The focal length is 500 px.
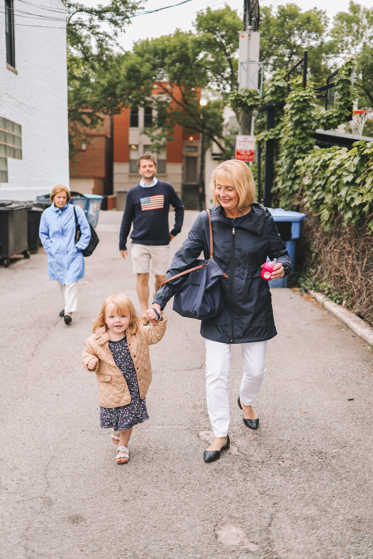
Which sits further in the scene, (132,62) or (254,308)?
(132,62)

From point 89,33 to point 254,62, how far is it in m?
15.6

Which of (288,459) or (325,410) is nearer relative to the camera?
(288,459)

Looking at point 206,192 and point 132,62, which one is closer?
point 132,62

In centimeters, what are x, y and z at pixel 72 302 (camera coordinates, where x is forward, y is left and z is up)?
(624, 144, -28)

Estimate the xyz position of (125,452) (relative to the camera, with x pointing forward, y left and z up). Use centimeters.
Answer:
(315, 39, -110)

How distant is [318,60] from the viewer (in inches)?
1112

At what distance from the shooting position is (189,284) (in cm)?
311

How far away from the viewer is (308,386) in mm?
4422

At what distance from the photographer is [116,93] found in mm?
29297

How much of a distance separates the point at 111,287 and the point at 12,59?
29.2 feet

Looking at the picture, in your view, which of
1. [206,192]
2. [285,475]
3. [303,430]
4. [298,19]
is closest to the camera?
[285,475]

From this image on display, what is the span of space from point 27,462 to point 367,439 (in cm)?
229

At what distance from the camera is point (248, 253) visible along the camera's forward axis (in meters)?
3.09

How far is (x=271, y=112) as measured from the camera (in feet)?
37.5

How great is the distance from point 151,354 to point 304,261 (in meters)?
4.36

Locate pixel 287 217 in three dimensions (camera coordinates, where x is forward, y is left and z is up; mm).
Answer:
(8180, -1665, 1017)

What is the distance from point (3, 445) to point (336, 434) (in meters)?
2.31

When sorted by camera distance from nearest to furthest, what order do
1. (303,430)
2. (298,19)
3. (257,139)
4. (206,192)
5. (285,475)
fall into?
(285,475)
(303,430)
(257,139)
(298,19)
(206,192)

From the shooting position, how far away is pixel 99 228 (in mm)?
19797

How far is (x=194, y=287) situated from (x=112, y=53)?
26446 millimetres

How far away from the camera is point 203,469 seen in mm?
3066

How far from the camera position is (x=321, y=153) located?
7590 mm
